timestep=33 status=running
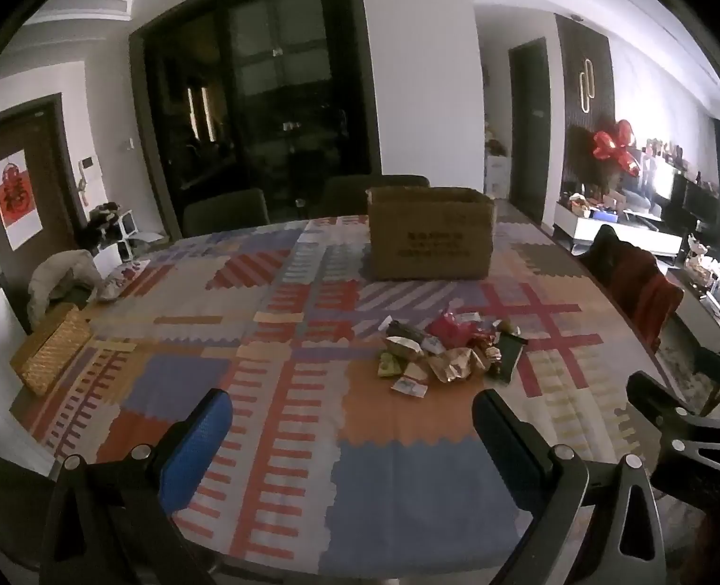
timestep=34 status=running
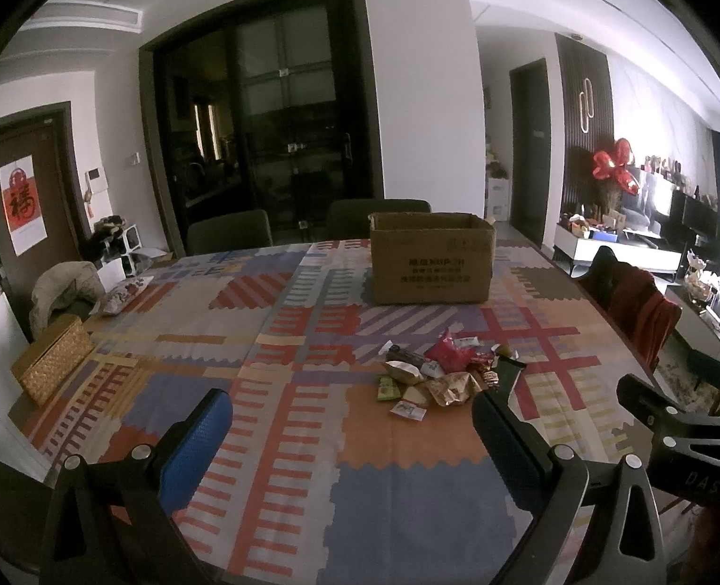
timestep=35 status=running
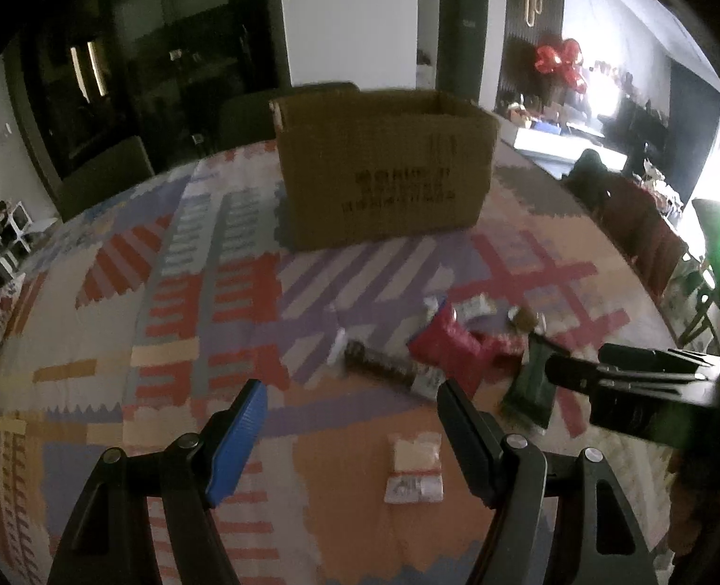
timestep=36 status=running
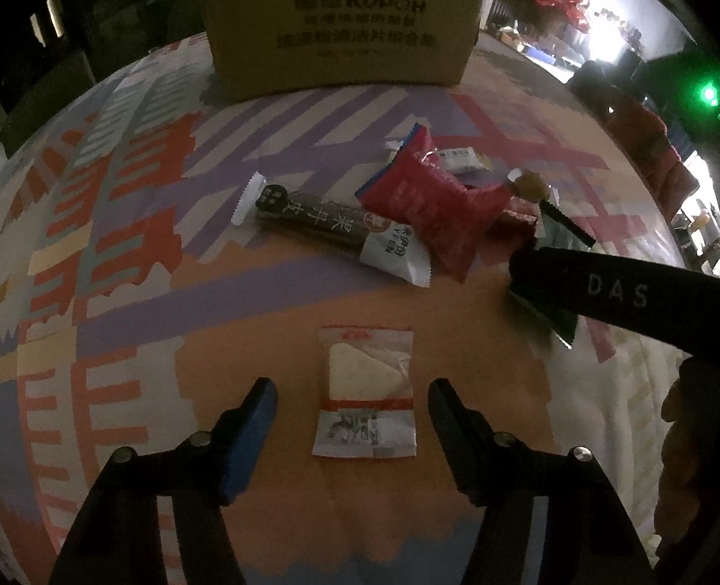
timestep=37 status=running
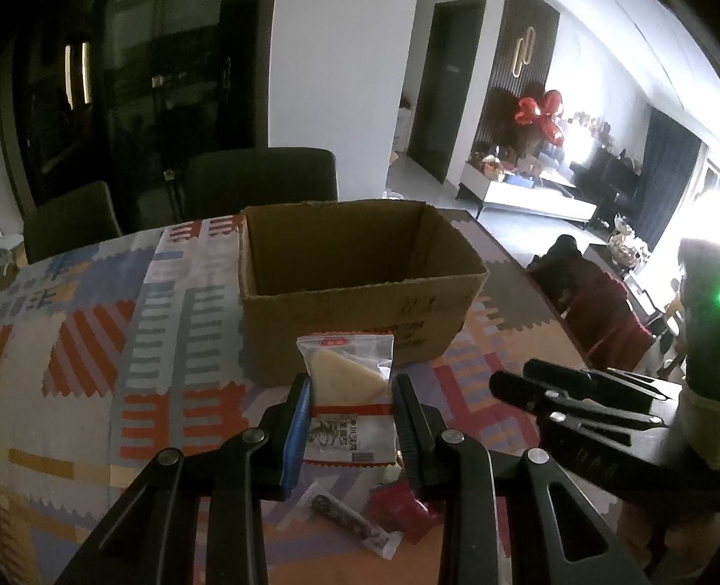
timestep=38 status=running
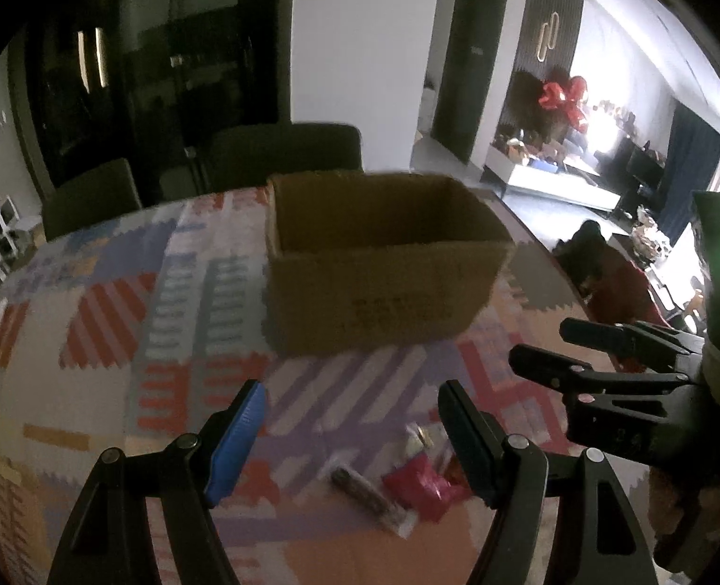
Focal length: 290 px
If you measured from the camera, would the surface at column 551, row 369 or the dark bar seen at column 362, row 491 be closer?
surface at column 551, row 369
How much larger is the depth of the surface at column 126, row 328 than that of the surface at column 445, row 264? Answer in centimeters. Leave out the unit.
6.7
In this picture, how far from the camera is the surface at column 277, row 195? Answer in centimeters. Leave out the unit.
31.2
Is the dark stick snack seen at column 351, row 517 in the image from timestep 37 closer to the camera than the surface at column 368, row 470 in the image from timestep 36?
no
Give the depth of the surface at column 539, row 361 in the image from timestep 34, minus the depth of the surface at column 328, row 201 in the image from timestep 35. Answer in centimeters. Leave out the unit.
10.9
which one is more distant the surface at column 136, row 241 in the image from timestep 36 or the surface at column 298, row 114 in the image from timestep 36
surface at column 298, row 114 in the image from timestep 36
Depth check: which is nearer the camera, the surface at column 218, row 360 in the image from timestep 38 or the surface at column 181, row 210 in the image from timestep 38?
surface at column 218, row 360 in the image from timestep 38
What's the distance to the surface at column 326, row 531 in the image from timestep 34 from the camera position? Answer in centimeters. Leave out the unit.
21.5
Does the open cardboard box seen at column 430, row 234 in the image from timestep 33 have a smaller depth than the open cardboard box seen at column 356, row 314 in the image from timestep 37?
no
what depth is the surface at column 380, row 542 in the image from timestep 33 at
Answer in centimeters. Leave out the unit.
19.5
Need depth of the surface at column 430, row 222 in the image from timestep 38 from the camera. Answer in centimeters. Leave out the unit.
39.0
